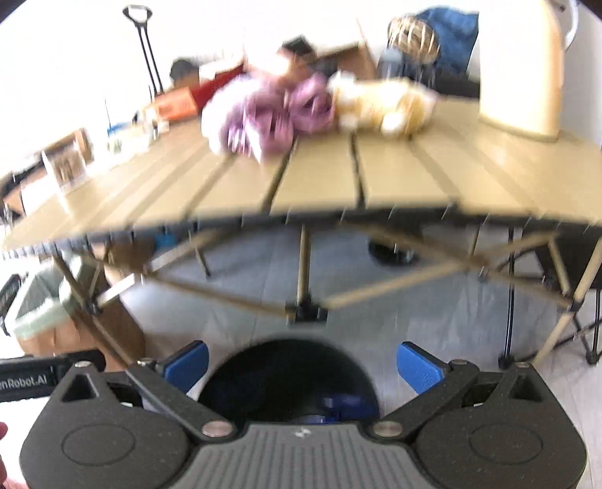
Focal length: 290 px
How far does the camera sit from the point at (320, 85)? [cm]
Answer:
26.9
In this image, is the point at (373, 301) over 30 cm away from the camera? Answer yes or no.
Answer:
Yes.
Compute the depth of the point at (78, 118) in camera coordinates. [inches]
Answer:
45.1
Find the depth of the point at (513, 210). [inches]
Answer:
5.8
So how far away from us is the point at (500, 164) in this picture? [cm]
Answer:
20.9
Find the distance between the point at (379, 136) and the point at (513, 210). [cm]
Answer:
17.1
